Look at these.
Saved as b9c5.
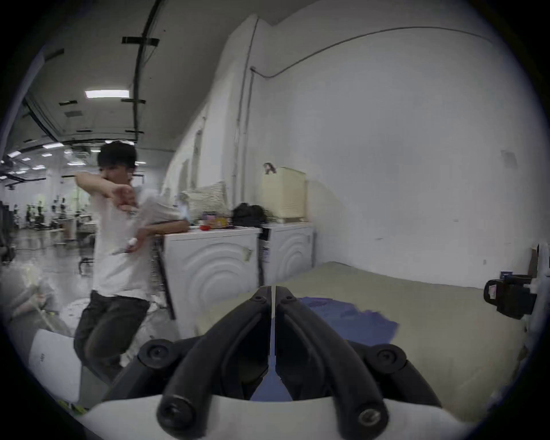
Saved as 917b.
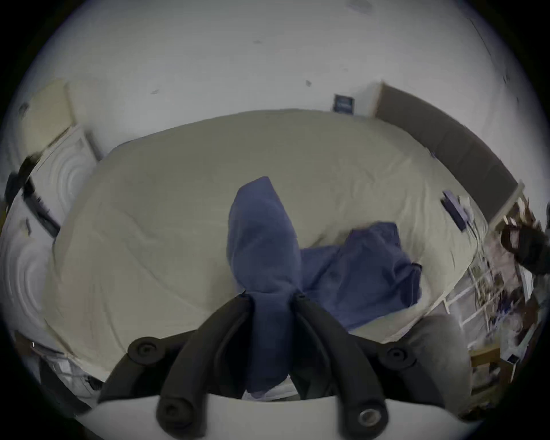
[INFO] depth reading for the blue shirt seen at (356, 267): 0.22 m.
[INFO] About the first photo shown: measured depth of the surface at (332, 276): 1.07 m.
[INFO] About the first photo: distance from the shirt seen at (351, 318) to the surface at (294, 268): 0.75 m.
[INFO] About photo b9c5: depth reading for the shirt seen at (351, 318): 0.58 m.
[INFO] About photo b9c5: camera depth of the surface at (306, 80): 1.59 m.
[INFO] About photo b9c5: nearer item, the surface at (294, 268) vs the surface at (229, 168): The surface at (294, 268).
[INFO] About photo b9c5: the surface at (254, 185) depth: 2.07 m.
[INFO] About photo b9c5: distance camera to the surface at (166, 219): 0.70 m.
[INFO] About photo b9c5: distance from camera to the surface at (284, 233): 1.19 m.
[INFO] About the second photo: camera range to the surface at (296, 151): 0.49 m.
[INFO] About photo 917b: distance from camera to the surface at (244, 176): 0.41 m.
